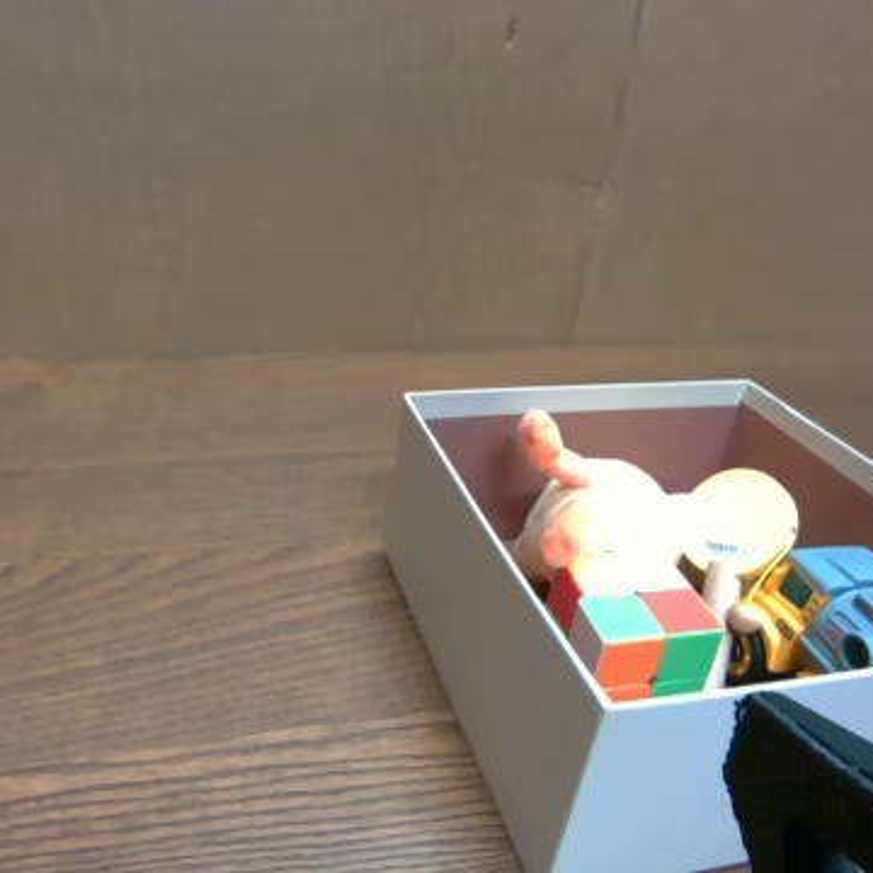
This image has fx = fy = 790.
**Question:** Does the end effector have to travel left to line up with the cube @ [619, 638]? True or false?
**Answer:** False.

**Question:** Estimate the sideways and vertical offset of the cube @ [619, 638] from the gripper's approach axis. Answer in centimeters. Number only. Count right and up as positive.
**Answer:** (10.0, -12.2)

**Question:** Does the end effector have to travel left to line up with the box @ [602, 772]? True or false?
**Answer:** False.

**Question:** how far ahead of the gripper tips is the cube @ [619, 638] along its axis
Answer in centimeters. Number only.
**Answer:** 15.8

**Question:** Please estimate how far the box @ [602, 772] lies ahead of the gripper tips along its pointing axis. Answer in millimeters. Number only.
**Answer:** 86

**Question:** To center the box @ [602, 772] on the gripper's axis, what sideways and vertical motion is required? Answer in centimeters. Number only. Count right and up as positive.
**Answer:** (7.2, -10.9)

